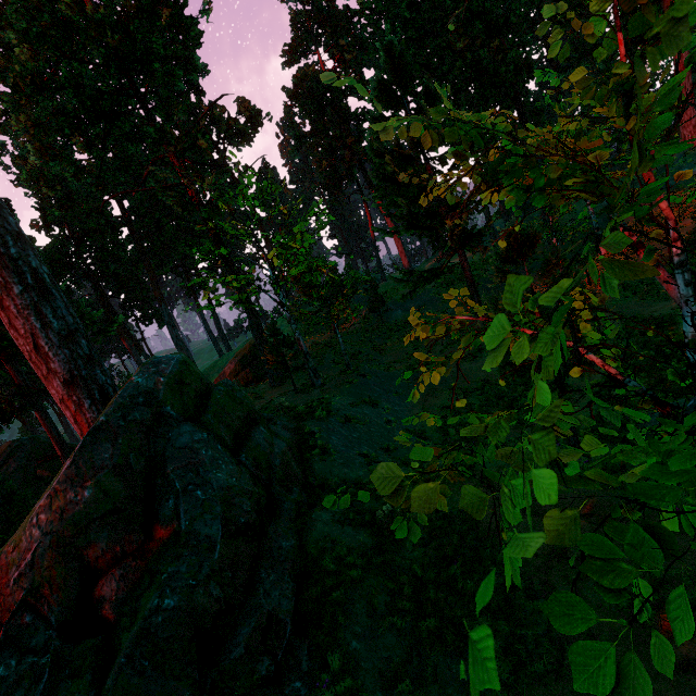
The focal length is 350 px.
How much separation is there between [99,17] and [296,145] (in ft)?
95.2

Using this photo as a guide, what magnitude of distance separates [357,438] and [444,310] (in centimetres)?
1780

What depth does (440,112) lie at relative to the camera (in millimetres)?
2262

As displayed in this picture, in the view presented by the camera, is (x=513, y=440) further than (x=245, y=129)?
No

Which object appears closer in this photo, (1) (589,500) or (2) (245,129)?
(1) (589,500)

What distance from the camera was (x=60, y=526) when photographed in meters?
5.60

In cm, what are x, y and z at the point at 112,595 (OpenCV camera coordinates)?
(-360, 378, 532)

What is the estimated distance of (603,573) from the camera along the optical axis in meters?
1.22

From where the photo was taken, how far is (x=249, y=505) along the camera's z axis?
658 cm

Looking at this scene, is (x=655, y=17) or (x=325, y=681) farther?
(x=325, y=681)

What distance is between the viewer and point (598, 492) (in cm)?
746

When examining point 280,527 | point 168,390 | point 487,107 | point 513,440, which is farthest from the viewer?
point 487,107

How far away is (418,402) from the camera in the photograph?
16.8 m

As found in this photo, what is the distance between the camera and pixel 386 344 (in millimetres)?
27469

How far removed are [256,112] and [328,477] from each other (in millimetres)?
40261

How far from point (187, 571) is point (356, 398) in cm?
1083

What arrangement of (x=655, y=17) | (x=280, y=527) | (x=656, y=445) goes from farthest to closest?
(x=280, y=527) > (x=655, y=17) > (x=656, y=445)

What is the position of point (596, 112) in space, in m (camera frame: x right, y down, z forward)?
(2.76, -2.62, 3.87)

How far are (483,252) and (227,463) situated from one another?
1555cm

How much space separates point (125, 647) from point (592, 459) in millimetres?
9614

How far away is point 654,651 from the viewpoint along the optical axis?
1.09 metres

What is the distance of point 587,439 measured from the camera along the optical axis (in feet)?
6.82

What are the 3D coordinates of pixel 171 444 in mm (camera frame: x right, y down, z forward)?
(-3606, 1964, 7102)
